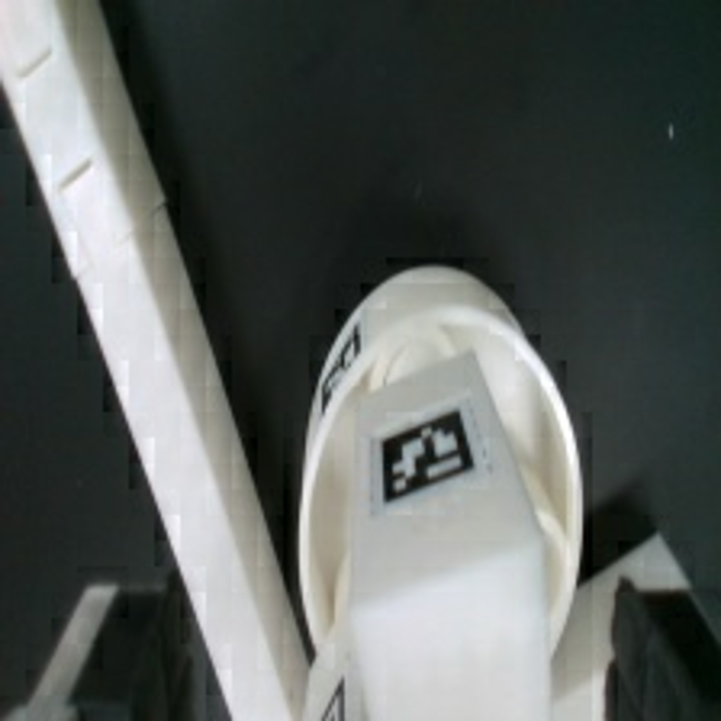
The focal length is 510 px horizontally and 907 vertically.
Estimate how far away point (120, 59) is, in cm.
17.7
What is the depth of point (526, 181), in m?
0.19
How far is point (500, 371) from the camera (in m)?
0.19
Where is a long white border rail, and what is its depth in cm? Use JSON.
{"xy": [146, 323], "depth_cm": 16.3}
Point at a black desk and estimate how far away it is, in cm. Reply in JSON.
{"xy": [580, 162], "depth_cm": 18.9}
